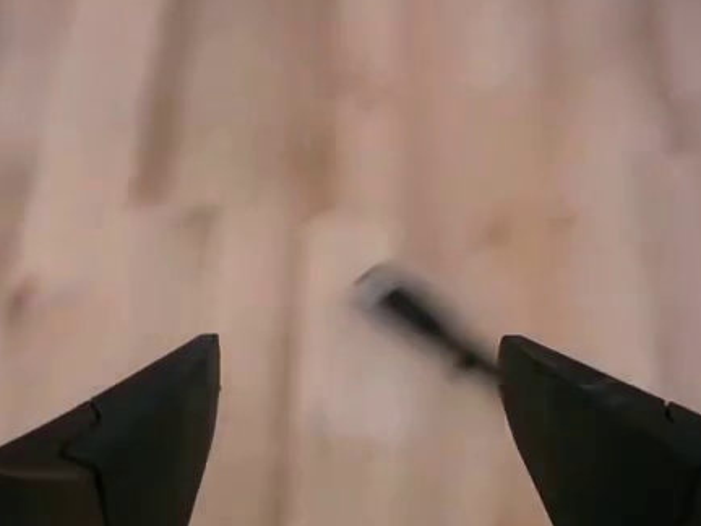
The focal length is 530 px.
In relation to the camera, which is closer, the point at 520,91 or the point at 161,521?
the point at 161,521

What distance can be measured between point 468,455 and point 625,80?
0.951ft

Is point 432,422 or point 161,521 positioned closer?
point 161,521

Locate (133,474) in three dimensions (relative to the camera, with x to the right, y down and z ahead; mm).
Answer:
(-27, 27, 64)

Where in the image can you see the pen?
(429,320)

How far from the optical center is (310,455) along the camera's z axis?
0.26 metres

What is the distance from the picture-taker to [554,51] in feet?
1.27

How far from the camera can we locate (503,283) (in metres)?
0.32

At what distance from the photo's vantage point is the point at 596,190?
0.35 meters

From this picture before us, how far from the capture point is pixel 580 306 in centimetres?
32.5

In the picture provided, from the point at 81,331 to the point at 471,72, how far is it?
0.30 meters

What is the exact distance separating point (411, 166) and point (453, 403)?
0.478 feet

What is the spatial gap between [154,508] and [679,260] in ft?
1.23

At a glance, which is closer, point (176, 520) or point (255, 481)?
point (176, 520)

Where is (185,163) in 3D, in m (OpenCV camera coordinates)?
(-0.094, -0.056, 0.292)

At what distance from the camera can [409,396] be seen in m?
0.28

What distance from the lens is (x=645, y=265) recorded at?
0.35 metres

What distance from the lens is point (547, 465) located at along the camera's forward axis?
3.54 inches
